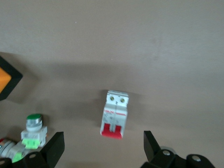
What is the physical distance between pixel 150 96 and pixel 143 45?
98 mm

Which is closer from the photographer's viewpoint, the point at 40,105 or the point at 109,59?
the point at 109,59

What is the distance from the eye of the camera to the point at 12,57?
10.59 inches

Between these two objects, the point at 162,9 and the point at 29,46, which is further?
the point at 29,46

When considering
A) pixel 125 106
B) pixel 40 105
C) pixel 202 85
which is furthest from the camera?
pixel 40 105

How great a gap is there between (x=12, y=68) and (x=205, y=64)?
1.221 ft

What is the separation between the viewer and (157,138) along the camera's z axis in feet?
0.922

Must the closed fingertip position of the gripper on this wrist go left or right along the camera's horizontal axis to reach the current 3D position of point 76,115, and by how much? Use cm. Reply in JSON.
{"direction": "left", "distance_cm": 6.4}

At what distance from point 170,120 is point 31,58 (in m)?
0.307

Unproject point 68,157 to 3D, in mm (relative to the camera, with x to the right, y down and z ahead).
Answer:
(-99, 165, 301)

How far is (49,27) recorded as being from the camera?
255mm

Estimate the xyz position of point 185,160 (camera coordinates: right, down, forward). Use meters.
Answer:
(0.055, 0.057, 0.102)

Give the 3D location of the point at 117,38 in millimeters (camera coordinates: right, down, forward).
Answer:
(9, -86, 252)

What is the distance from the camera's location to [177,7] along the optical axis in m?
0.237

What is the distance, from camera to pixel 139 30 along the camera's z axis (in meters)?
0.247

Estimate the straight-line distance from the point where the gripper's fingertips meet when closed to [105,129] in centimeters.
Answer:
5.0

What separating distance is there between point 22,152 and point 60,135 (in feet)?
0.690

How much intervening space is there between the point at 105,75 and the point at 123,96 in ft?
0.201

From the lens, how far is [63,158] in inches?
11.89

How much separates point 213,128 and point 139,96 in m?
0.166

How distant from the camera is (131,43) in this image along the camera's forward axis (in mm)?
252

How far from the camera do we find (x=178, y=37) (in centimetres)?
24.5

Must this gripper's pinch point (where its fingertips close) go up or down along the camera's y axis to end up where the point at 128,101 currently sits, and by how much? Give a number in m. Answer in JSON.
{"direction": "up", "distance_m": 0.025}

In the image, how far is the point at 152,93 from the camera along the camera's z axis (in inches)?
10.46

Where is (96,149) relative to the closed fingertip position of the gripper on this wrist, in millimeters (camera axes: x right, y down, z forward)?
(-24, 82, 130)

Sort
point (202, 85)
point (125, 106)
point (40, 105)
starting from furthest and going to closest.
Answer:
point (40, 105), point (202, 85), point (125, 106)

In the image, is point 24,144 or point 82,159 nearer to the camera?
point 24,144
